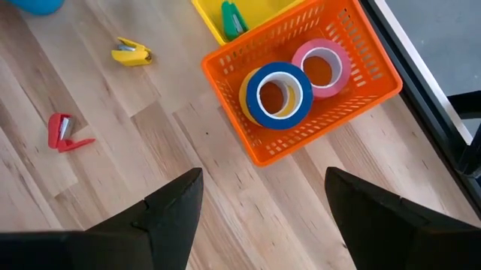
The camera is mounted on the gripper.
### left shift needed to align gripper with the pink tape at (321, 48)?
No.

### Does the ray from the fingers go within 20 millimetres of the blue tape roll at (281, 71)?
No.

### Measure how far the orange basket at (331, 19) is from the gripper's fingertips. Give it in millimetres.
Roughly 211 millimetres.

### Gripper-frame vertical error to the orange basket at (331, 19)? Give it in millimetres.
For the arm to point straight at the orange basket at (331, 19), its up/down shift in the gripper's own frame is 80 millimetres up.

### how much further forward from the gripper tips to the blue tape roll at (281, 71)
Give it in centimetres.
Roughly 13.4 centimetres.

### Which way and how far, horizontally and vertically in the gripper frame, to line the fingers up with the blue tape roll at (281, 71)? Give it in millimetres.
It's 22 millimetres to the right and 32 millimetres up.

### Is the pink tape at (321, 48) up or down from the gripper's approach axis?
To aim directly at the pink tape at (321, 48), the end effector must shift, in its own frame, up.

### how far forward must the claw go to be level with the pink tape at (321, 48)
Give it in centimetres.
16.6 centimetres from the fingertips.

